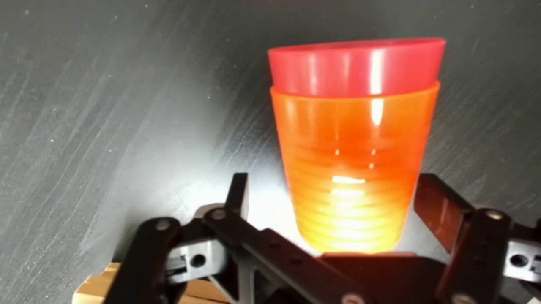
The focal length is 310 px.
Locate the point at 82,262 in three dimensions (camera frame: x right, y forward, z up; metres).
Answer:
(-0.124, 0.202, -0.071)

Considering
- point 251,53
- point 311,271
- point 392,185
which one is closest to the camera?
point 311,271

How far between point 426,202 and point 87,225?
197mm

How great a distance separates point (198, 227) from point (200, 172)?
0.270 feet

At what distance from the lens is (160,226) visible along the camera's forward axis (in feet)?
0.342

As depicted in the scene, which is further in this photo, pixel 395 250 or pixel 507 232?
pixel 395 250

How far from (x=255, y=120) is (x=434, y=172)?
0.396 feet

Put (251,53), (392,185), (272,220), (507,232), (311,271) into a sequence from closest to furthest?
(311,271), (507,232), (392,185), (251,53), (272,220)

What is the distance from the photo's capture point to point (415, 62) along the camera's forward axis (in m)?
0.106

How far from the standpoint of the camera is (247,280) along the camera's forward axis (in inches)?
3.82

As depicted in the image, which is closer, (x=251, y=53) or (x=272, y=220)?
(x=251, y=53)

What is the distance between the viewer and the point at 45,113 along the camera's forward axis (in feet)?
0.587

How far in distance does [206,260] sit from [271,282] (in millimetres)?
40

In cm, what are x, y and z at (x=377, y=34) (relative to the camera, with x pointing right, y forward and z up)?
(6.0, 18.0, 6.9)

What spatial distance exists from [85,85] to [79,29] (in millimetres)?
30

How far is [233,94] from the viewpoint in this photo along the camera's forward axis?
18.3cm

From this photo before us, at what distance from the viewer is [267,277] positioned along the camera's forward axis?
0.278ft

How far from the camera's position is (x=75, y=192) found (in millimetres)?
191

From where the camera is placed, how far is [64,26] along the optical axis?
6.66 inches

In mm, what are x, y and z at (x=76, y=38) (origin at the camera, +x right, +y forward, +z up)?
(-108, 171, 63)

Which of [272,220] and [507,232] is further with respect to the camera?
[272,220]

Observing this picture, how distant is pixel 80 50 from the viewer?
0.566ft
